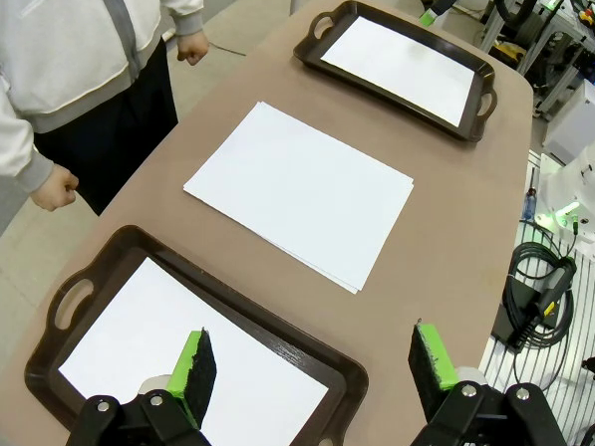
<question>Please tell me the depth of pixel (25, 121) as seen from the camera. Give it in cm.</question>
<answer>About 42.8 centimetres</answer>
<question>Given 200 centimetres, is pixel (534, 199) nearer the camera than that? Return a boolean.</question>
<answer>True</answer>
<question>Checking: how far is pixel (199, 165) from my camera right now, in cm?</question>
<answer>About 54.0 centimetres</answer>
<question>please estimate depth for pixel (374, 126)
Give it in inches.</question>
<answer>About 23.8 inches</answer>
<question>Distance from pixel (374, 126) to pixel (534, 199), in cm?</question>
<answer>About 47.3 centimetres</answer>
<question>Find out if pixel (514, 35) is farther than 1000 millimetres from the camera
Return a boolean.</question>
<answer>True</answer>
